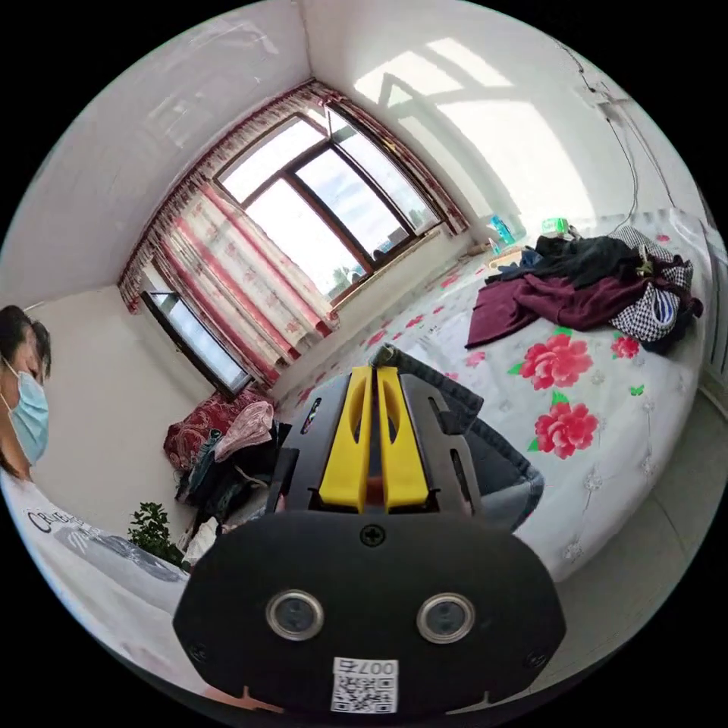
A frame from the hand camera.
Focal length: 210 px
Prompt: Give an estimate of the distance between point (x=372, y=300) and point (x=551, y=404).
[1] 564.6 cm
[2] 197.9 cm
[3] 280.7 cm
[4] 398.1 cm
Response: 2

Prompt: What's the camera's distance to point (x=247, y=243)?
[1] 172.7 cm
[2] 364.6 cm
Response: 1

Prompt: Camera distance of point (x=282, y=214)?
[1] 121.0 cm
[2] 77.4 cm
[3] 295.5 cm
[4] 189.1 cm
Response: 4

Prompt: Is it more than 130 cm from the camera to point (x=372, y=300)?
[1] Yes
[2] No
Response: 1

